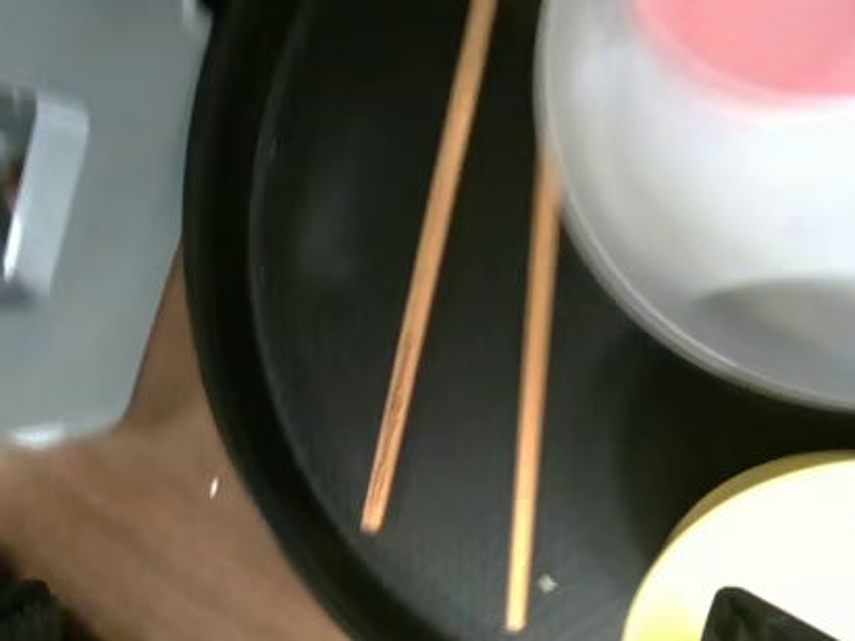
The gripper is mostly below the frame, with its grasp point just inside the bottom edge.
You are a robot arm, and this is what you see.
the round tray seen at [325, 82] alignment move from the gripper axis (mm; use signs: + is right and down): [-19, -66]
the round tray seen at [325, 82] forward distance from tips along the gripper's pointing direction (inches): 6.9
